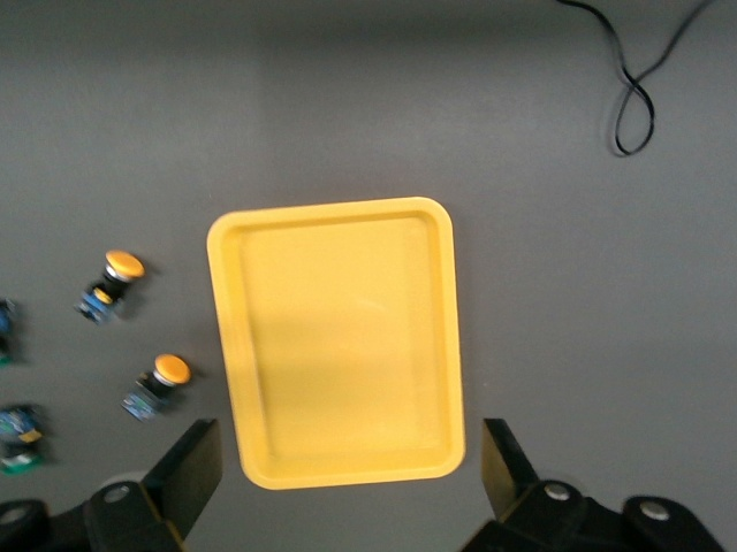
(1) For this image, determine the depth of the yellow tray at (339, 344). Report lengths in centimeters.
Solution: 53.2 cm.
(2) Check whether the width of the yellow tray at (339, 344) is under 10 cm.
Solution: No.
